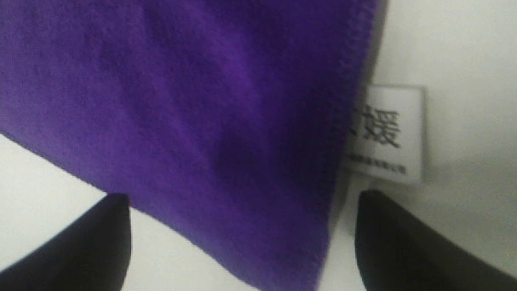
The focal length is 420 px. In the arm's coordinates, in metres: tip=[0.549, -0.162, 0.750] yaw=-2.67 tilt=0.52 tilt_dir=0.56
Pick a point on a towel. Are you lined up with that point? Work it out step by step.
Towel: at (177, 61)
Spot straight below the gripper: (257, 207)
Gap right in the image ≈ -0.028 m
Gap up in the image ≈ 0.040 m
Image right, in the arm's axes = (cos(yaw), sin(yaw)) = (cos(-2.67), sin(-2.67)) = (-0.891, -0.454)
Image up, in the arm's axes = (-sin(yaw), cos(yaw)) = (0.454, -0.891)
Move = gap right × image right + gap up × image up = -0.028 × (-0.891, -0.454) + 0.040 × (0.454, -0.891) = (0.043, -0.023) m
New position = tip + move = (0.549, -0.162) + (0.043, -0.023) = (0.592, -0.185) m
Length of the move = √(0.043² + (-0.023)²) = 0.049 m
Lined up (within 0.02 m)? 0.049 ≥ 0.02, so no
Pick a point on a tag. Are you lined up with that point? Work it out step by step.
Tag: at (385, 147)
Spot straight below the gripper: (257, 207)
Gap right in the image ≈ 0.033 m
Gap up in the image ≈ 0.029 m
Image right, in the arm's axes = (cos(yaw), sin(yaw)) = (cos(-2.67), sin(-2.67)) = (-0.891, -0.454)
Image up, in the arm's axes = (-sin(yaw), cos(yaw)) = (0.454, -0.891)
Move = gap right × image right + gap up × image up = 0.033 × (-0.891, -0.454) + 0.029 × (0.454, -0.891) = (-0.016, -0.041) m
New position = tip + move = (0.549, -0.162) + (-0.016, -0.041) = (0.533, -0.203) m
Length of the move = √((-0.016)² + (-0.041)²) = 0.044 m
Lined up (within 0.02 m)? 0.044 ≥ 0.02, so no
